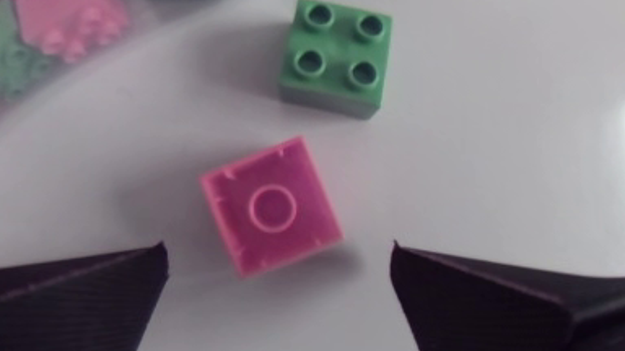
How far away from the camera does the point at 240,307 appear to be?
11.9cm

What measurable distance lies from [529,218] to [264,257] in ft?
0.334

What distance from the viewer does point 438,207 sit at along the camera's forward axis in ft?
0.409

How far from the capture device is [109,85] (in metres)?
0.121

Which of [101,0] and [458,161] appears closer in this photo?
[101,0]

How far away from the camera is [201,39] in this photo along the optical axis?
0.124 metres

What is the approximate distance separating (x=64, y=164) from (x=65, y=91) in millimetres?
30

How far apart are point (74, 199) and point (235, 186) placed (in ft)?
0.226

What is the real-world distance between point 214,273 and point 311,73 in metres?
0.073

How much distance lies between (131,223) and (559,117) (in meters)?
0.174

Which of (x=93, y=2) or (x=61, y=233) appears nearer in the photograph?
(x=93, y=2)

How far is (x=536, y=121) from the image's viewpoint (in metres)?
0.129

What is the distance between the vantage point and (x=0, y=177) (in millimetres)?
116

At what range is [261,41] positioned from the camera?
0.410ft

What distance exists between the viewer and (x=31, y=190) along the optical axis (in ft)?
0.384

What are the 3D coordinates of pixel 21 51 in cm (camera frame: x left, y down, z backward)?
(9.6, -4.1, -9.0)

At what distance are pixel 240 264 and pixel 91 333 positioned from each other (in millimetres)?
46

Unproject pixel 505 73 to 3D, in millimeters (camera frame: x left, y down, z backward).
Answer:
(-78, -39, -129)

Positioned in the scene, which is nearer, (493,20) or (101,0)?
(101,0)

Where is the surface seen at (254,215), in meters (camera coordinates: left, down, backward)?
(0.016, 0.011, -0.102)

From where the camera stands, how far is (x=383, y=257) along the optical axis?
123mm
